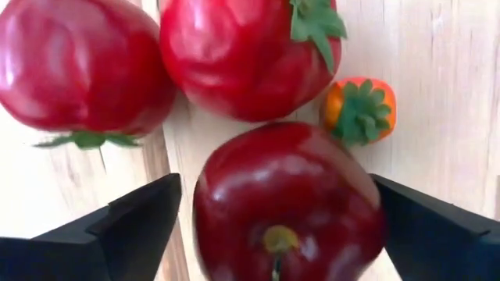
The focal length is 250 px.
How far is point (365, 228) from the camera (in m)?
0.077
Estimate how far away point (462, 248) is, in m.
0.063
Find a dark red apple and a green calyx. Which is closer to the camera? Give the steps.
Dark red apple: pixel (286, 203), depth ≈ 7.4 cm
Green calyx: pixel (361, 109), depth ≈ 11.1 cm
Compare the depths: 7.4 < 11.1
Closer to the camera: dark red apple
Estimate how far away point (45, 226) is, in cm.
17.9
